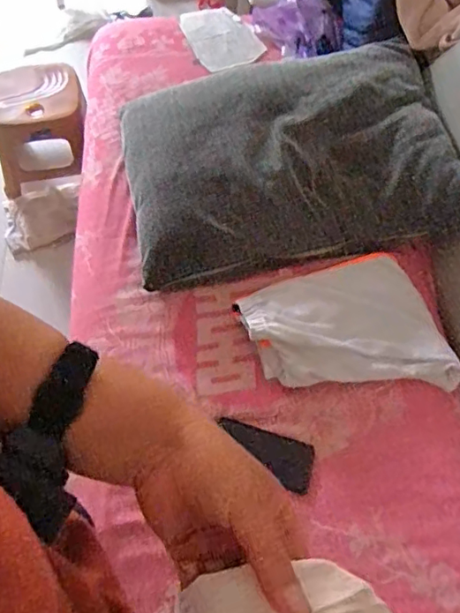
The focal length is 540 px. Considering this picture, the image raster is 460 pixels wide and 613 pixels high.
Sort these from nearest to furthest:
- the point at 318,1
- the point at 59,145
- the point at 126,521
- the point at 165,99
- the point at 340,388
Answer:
the point at 126,521
the point at 340,388
the point at 165,99
the point at 318,1
the point at 59,145

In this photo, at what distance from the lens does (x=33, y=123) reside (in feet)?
4.358

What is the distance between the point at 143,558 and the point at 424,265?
26.81 inches

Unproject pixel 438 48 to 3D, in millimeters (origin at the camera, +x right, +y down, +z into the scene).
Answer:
(412, -513, 1050)

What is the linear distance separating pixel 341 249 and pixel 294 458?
38.3 cm

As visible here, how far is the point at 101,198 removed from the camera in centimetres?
110.5

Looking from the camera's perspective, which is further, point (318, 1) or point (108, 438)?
point (318, 1)

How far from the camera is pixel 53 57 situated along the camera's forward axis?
1696 millimetres

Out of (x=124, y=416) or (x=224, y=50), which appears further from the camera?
(x=224, y=50)

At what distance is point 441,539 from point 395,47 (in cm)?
89.8

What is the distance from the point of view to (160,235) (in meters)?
0.977

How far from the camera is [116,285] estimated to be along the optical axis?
1.000 meters

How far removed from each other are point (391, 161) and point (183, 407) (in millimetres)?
801

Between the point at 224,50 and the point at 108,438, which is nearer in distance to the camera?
the point at 108,438

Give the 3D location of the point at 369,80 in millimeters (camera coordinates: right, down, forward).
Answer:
(274, -445, 1042)

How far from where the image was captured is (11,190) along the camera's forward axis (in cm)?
145.6

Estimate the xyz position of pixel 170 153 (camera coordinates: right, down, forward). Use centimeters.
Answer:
(-11.2, -29.2, 100.1)

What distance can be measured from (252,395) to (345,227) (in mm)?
352

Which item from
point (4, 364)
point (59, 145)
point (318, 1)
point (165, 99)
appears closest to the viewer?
point (4, 364)

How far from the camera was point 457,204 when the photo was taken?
97.9 cm

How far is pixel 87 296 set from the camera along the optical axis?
3.275 feet

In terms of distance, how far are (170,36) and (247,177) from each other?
520 mm

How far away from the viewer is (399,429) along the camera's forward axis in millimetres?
939
